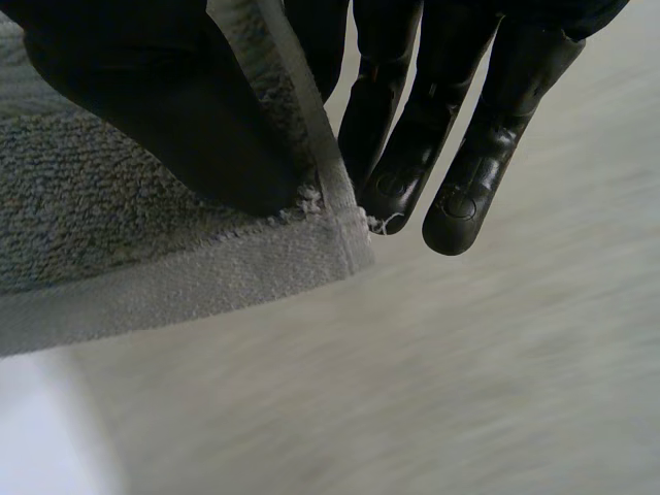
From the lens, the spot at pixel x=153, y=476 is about 59.0 cm away.
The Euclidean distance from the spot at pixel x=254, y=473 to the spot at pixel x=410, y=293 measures 35.2 cm.
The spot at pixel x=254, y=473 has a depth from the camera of 59.5 cm.
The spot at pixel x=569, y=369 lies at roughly 61.4 cm from the camera.
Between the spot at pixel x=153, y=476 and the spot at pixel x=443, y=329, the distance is 47.7 cm.
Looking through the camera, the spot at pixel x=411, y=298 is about 58.0 cm away.
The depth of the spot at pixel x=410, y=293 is 57.9 cm.
